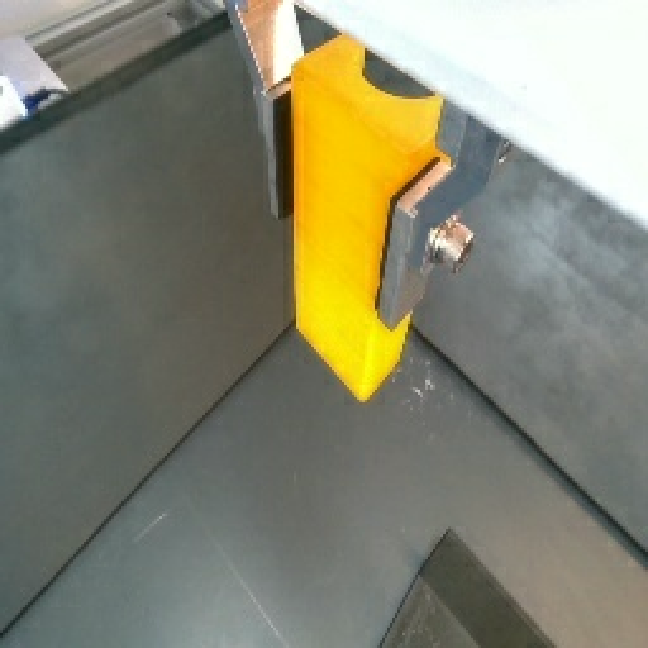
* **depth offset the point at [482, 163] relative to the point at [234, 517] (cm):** -24.3
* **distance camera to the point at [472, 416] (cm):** 39.4
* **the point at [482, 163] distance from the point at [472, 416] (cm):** 33.4
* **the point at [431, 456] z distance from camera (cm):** 37.3
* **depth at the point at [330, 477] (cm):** 35.9
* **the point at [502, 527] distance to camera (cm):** 35.0
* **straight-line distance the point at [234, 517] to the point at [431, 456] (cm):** 18.5
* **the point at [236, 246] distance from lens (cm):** 37.2
